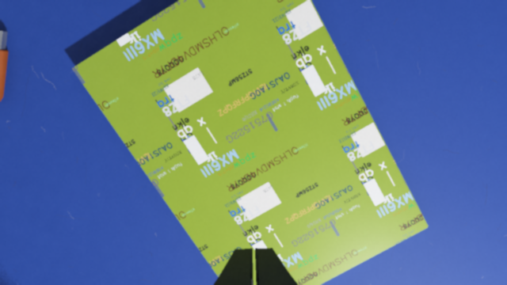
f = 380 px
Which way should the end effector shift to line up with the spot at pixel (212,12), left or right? left
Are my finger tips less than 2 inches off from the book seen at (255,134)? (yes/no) No.
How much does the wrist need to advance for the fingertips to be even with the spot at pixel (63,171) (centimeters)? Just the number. 11.5
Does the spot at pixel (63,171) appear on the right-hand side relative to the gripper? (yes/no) No.
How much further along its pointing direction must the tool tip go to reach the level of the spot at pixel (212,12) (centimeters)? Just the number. 10.5
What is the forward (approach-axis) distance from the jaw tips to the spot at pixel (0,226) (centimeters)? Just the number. 11.4
